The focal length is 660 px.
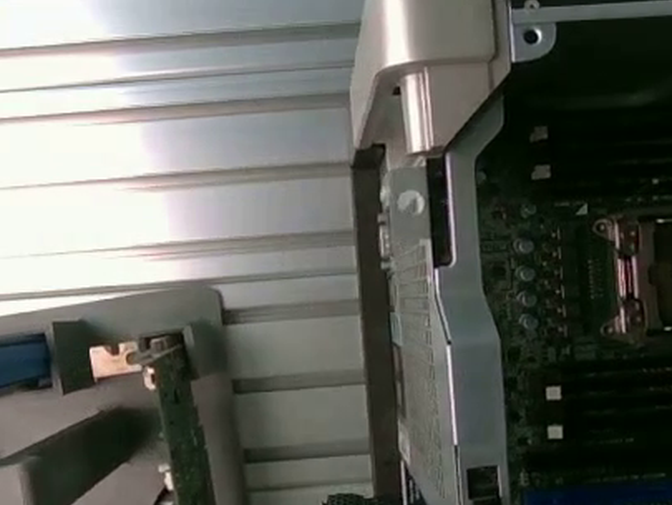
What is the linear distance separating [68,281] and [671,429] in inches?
13.62

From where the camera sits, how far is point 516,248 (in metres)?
0.355

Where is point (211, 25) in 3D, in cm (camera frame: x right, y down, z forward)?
(-7.1, -13.0, 38.1)

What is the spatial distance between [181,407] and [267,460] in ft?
0.264

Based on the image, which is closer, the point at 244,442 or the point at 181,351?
the point at 181,351

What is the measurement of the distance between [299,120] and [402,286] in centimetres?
13.3

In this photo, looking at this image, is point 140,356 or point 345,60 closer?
point 140,356

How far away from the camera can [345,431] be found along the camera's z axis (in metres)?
0.367

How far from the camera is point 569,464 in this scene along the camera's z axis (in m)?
0.348

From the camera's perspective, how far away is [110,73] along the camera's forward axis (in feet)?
1.242

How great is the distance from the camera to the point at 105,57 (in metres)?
0.379

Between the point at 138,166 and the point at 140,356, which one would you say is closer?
the point at 140,356

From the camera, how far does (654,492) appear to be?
0.347 metres

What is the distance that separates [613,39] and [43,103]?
30.0 cm

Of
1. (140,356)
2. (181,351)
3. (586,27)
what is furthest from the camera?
(181,351)

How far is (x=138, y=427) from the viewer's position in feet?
1.173

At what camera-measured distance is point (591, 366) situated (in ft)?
1.157

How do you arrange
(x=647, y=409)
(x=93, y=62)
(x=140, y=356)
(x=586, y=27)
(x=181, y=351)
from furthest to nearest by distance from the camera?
1. (x=93, y=62)
2. (x=647, y=409)
3. (x=181, y=351)
4. (x=140, y=356)
5. (x=586, y=27)

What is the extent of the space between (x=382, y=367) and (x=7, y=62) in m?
0.276

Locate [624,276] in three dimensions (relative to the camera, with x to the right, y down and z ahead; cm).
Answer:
(15.6, 1.3, 35.4)

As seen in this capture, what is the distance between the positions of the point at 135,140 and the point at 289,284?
0.397ft

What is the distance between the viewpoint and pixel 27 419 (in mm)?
355

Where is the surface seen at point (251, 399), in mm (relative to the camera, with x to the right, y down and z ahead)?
(-48, 84, 367)
